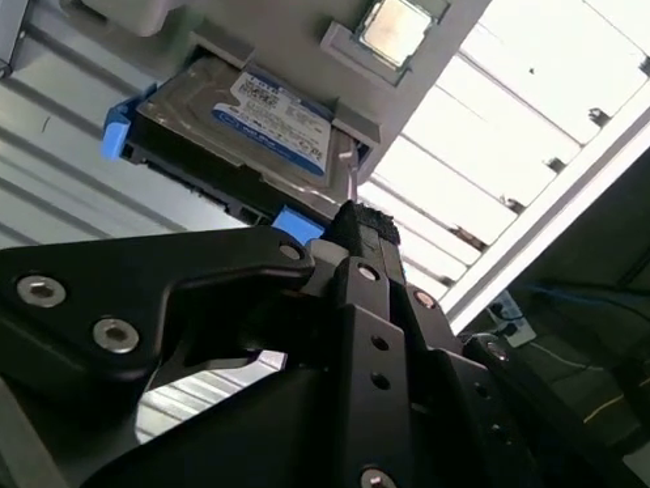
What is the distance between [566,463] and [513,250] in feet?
1.075

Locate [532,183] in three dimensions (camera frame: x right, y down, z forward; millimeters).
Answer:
(150, -43, 374)

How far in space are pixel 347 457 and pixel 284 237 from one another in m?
0.060

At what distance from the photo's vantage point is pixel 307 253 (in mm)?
116

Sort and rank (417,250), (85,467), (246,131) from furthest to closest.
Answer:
(417,250) → (246,131) → (85,467)

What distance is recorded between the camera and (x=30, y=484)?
2.59 inches

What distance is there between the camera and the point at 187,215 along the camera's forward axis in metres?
0.402

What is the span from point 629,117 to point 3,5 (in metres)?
0.405

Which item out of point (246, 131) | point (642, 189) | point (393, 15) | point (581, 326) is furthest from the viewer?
point (581, 326)

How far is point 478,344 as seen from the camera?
0.116 meters

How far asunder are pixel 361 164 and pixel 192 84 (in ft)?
0.396

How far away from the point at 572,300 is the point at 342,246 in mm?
1400

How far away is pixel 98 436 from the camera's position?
0.225ft

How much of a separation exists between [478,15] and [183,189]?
0.233 meters

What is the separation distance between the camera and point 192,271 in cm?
9.1

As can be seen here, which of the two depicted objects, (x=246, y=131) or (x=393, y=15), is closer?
(x=246, y=131)

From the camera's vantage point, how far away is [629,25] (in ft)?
1.049

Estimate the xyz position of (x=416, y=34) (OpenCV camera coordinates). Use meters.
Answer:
(0.054, -0.123, 0.310)

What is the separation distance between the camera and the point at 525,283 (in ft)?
4.472

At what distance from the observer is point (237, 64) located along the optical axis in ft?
0.992

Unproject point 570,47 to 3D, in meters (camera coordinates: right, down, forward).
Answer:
(0.155, -0.124, 0.328)

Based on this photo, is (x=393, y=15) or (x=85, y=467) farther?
(x=393, y=15)

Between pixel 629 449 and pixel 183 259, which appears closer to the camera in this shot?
pixel 183 259
